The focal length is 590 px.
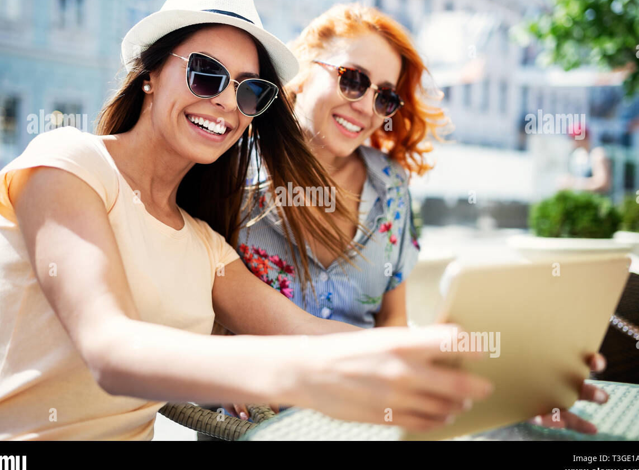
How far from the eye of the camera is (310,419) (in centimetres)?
126

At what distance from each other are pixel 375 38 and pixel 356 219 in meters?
0.74

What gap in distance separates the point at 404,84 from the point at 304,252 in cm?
97

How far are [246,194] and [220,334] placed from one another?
0.50 m

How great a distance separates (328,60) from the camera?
236 centimetres

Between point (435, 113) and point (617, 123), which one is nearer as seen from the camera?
point (435, 113)

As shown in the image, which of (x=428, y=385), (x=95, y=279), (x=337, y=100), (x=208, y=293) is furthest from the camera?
(x=337, y=100)

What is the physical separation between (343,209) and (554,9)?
606 centimetres

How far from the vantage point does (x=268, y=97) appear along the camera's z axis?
5.37 feet

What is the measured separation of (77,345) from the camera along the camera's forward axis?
994 millimetres

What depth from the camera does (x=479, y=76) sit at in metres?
24.3

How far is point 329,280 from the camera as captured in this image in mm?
2210

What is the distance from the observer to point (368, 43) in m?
2.36

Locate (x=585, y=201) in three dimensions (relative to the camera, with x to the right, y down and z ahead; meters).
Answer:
(2.87, -0.36, 6.45)

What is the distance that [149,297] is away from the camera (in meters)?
1.42

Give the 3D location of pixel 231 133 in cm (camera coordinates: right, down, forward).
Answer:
(-24, -28, 159)

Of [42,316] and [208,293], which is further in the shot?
[208,293]

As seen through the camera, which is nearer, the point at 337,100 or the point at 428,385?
the point at 428,385

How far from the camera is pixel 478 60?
25.5m

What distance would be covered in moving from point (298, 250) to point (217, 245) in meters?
0.46

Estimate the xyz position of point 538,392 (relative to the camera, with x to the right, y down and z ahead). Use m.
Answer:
(0.43, 0.31, 1.19)

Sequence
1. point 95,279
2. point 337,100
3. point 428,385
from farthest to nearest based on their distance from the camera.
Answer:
point 337,100, point 95,279, point 428,385
